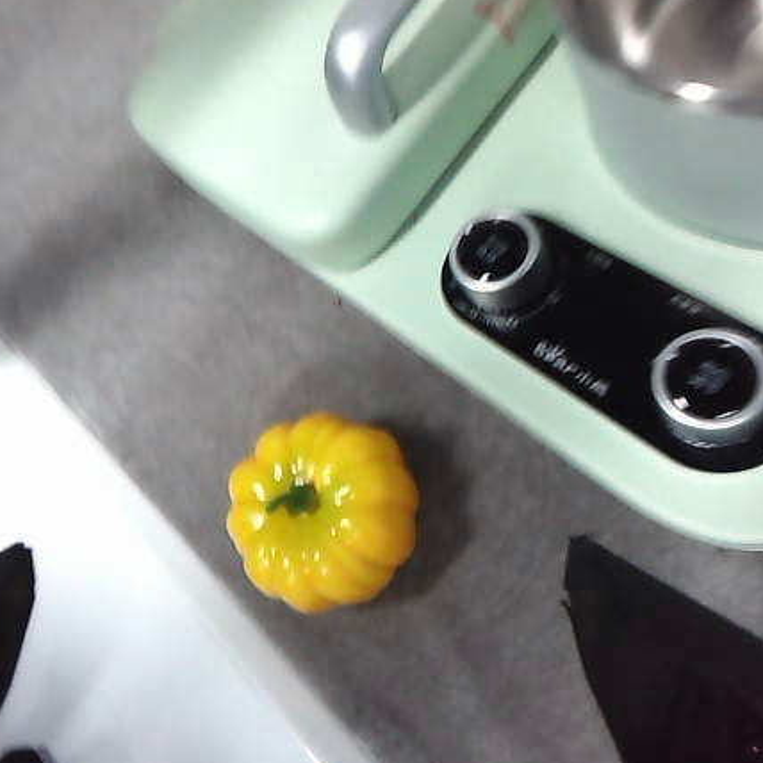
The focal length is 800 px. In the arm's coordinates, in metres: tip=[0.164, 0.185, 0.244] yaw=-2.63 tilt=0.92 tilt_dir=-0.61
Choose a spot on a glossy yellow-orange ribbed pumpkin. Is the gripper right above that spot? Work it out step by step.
Glossy yellow-orange ribbed pumpkin: at (323, 512)
Spot straight below the gripper: (595, 669)
Error right in the image ~ -0.085 m
Error up in the image ~ 0.057 m
Image right, in the arm's axes = (cos(yaw), sin(yaw)) = (cos(-2.63), sin(-2.63)) = (-0.872, -0.490)
Image up, in the arm's axes = (-sin(yaw), cos(yaw)) = (0.490, -0.872)
Move = error right * image right + error up * image up = -0.085 * (-0.872, -0.490) + 0.057 * (0.490, -0.872) = (0.102, -0.008) m
Target = tip + move = (0.164, 0.185) + (0.102, -0.008) = (0.266, 0.177) m
Length of the move = sqrt(0.102**2 + (-0.008)**2) = 0.102 m
Lined up (within 0.02 m)? 0.102 >= 0.02, so no
